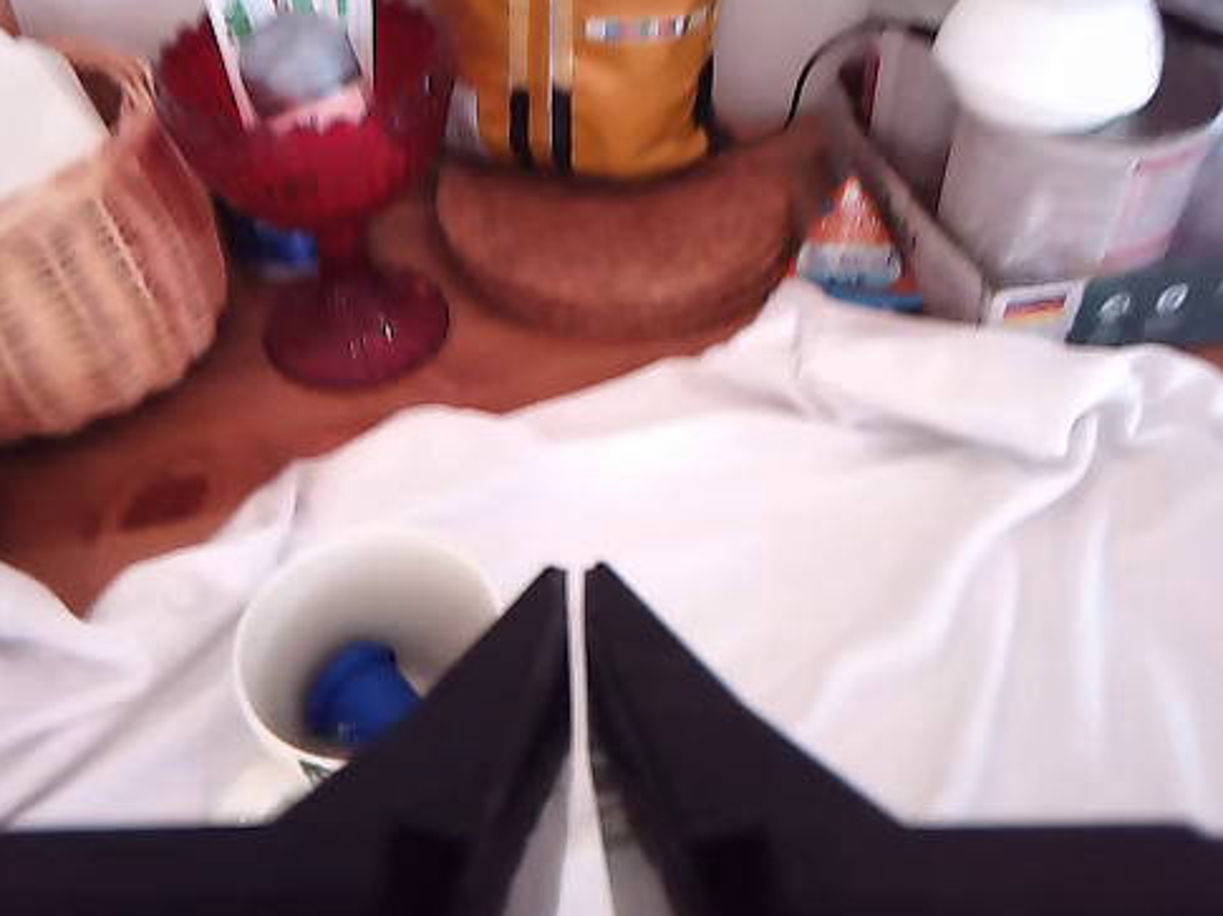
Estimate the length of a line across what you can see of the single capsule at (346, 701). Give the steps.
True size ≈ 3.3 cm
Edges: (311, 728), (396, 666)
Size in the image = √((396 − 311)² + (728 − 666)²) = 105 px
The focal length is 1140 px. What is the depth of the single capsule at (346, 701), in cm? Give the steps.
Distance from the camera = focal length × true size ÷ size in the image = 1140 × 3.3 ÷ 105 = 35.8 cm
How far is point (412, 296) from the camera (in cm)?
58.7
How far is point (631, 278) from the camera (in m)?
0.576
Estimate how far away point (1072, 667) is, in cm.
41.5
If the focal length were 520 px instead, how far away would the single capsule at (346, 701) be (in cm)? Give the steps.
Distance from the camera = focal length × true size ÷ size in the image = 520 × 3.3 ÷ 105 = 16.3 cm
